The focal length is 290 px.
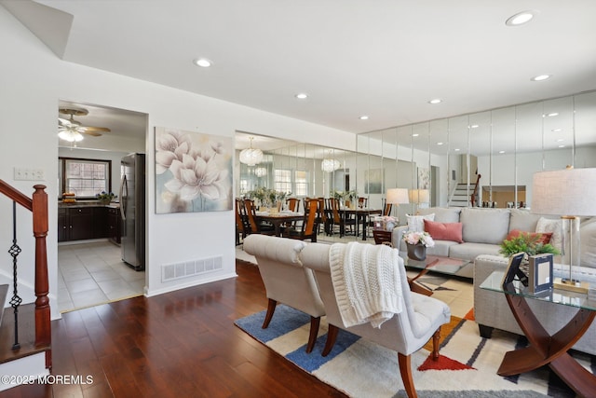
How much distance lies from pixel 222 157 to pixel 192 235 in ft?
3.66

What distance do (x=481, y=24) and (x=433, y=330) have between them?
2.31 metres

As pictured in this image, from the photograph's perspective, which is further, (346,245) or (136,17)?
(136,17)

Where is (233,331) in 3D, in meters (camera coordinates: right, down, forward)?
(-0.56, 1.14, 2.48)

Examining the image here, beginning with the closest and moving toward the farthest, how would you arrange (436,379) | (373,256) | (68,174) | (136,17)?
(373,256) → (436,379) → (136,17) → (68,174)

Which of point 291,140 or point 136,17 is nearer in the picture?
point 136,17

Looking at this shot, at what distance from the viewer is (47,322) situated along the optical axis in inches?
78.1

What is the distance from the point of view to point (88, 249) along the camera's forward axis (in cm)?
604

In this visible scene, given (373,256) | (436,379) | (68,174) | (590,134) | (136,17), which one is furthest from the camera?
(68,174)

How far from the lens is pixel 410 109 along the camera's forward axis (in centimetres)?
462

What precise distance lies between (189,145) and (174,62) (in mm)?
1049

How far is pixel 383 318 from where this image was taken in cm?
147

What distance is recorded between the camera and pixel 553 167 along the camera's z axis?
487cm

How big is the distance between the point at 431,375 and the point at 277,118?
4069mm

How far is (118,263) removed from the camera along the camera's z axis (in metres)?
4.89

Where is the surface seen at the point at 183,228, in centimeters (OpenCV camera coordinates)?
(-146, 38, 369)

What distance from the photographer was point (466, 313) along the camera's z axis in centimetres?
279

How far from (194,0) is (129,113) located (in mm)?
1893

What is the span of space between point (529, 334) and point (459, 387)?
553mm

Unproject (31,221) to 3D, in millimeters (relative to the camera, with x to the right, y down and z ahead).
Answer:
(-2460, 206, 2648)

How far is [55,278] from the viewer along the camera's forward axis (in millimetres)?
2789

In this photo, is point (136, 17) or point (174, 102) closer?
point (136, 17)

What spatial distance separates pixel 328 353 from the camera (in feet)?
6.79
